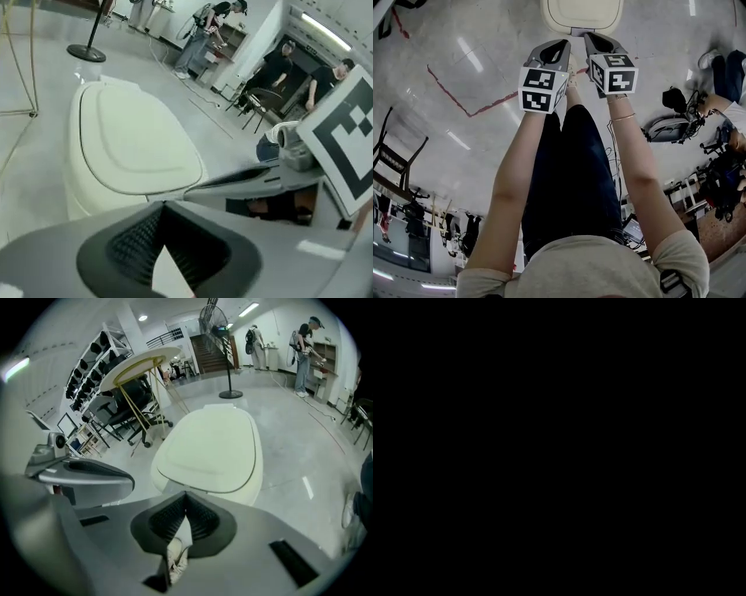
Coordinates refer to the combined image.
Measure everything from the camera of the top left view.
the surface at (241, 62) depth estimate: 2.71 m
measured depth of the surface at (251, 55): 2.86 m
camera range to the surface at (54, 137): 0.50 m
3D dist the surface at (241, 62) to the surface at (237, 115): 1.16 m
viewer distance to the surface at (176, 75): 2.30 m
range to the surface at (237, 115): 2.62 m
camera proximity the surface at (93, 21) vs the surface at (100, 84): the surface at (100, 84)
